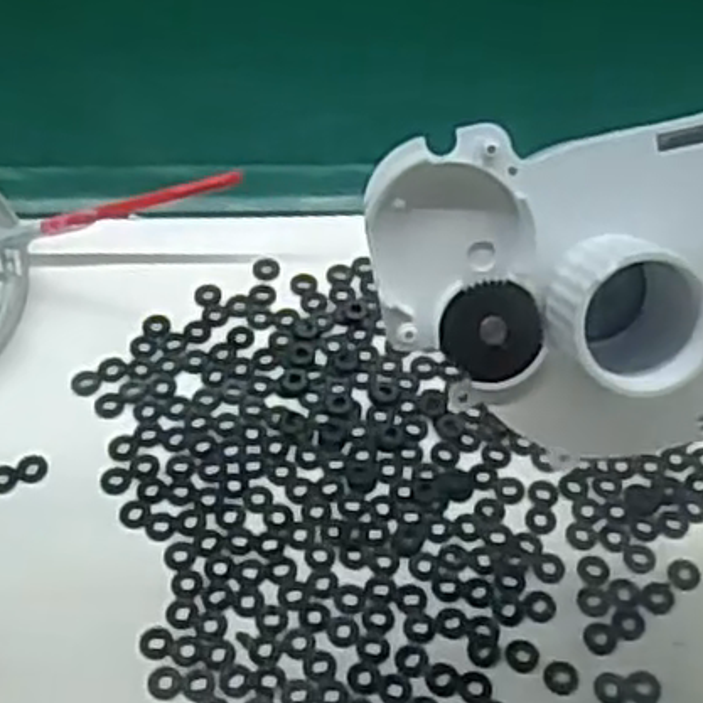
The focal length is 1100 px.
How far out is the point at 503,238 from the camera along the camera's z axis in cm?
21.8

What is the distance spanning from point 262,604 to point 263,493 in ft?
0.135

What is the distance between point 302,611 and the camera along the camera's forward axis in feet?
1.172

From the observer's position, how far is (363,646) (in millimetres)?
350

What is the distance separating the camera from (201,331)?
1.392 feet

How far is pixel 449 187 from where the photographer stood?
0.212 meters

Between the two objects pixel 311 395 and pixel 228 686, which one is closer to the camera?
pixel 228 686

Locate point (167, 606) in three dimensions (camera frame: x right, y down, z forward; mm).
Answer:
(-59, 82, 356)

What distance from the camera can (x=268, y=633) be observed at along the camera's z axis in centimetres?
35.3

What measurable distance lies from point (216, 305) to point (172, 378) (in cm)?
3.7

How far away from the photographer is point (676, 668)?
34.7 centimetres

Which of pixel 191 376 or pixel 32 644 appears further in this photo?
pixel 191 376

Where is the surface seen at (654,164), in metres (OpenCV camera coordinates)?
(0.060, -0.037, 0.217)

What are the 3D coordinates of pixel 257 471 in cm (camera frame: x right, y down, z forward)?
(-3.3, 4.2, 38.8)

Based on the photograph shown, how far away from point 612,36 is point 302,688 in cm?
77.7

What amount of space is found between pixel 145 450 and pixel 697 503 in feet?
0.636

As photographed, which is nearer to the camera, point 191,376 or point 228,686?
point 228,686

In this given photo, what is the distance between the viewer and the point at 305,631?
0.353 m

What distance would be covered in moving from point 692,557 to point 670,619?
2.4 cm

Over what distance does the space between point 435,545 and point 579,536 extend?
0.161 ft

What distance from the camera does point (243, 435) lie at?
397 millimetres
